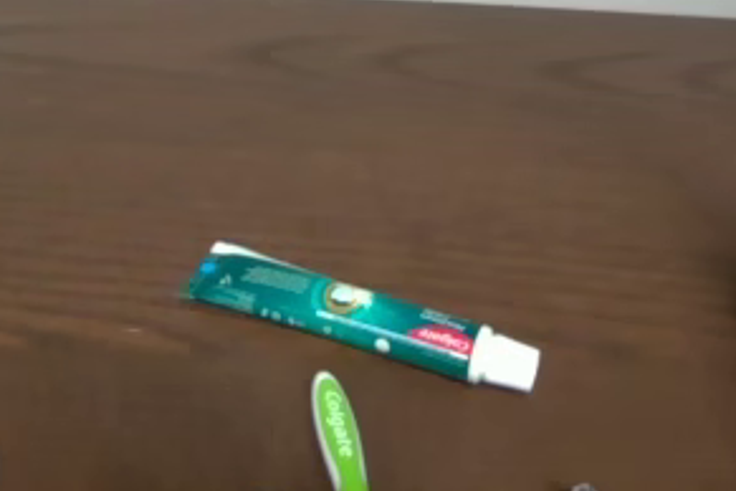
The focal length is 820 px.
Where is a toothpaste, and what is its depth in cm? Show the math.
Pixel: (246, 282)
Edges: (201, 268), (536, 369)
Apparent span = sqrt((536 - 201)^2 + (369 - 268)^2) = 350 px
True span ≈ 14.0 cm
Depth = focal length * true span / apparent span = 820 * 14.0 / 350 = 32.8 cm
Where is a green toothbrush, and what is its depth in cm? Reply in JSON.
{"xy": [332, 408], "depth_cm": 27.9}
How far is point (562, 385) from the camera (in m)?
0.316
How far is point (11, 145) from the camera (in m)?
0.425
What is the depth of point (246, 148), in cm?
43.8
